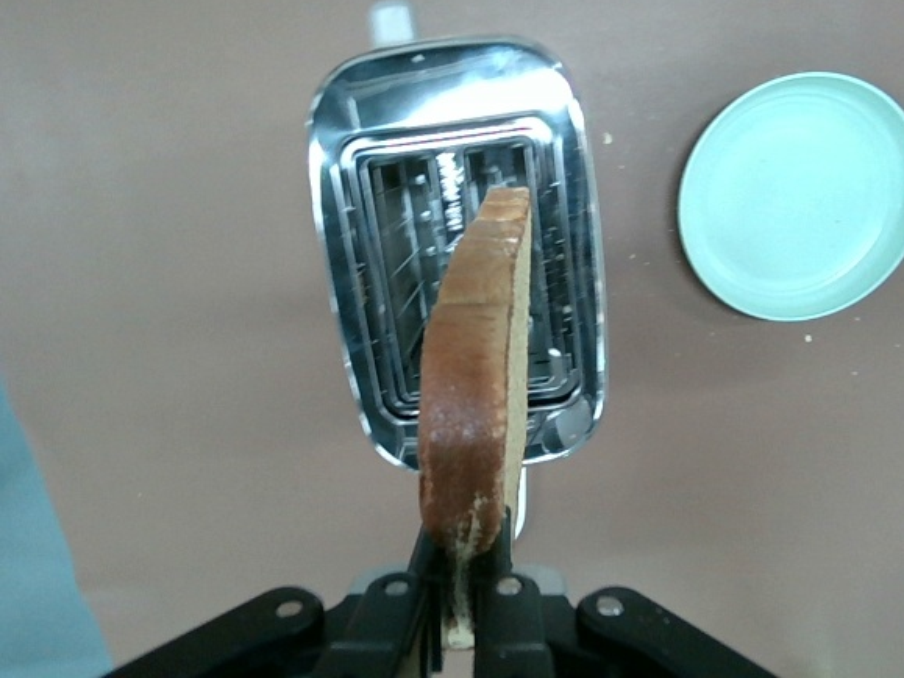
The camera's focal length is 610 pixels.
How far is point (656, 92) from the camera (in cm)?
48.5
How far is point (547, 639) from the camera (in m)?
0.102
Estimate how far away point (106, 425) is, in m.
0.560
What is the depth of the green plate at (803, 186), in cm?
49.3
